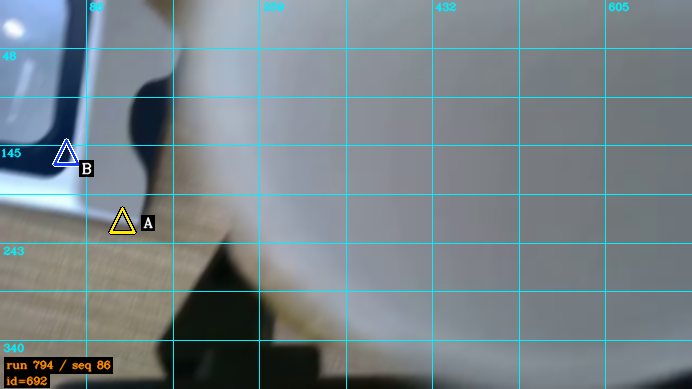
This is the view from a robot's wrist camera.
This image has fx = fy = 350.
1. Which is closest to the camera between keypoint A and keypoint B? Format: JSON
{"answer": "keypoint B"}
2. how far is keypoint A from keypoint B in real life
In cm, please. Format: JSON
{"answer_cm": 4.8}
